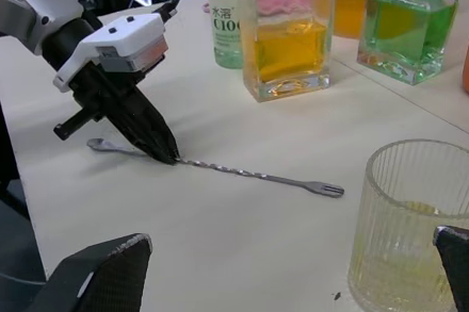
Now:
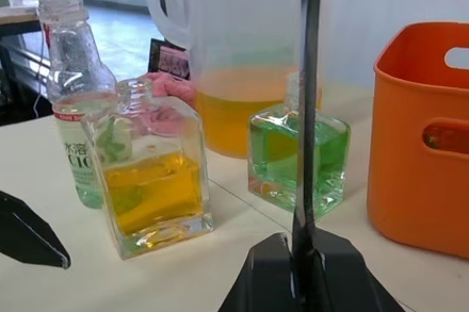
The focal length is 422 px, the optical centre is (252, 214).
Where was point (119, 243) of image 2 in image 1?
[256, 90]
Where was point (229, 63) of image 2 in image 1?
out of view
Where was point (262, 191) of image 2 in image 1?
[369, 62]
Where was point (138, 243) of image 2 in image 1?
[269, 91]
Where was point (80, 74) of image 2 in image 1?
out of view
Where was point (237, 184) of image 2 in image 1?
[347, 57]
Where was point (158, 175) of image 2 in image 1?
[293, 32]
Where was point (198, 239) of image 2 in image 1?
[315, 92]
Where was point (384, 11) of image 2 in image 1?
out of view
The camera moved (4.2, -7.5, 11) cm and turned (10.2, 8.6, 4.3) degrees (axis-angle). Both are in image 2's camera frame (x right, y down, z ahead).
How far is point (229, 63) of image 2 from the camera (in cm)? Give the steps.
Match in image 1: out of view, so can't triangulate
Depth ≈ 47.6 cm
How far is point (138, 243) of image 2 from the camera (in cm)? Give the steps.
Match in image 1: (269, 91)
Lens distortion: small
With the camera's turn undone = (269, 91) rotated by (-10.2, -8.6, -4.3) degrees = (200, 170)
Parallax in y = 170 - 243 = -73 px
Pixels from centre = 170 - 214 = -44 px
Depth = (focal length · move down - pixels from centre · move ahead) / parallax = (422 · (-7.5) - (-44) · 11) / (-73) = (-3165 - (-484)) / (-73) = -2681 / (-73) = 36.7 cm
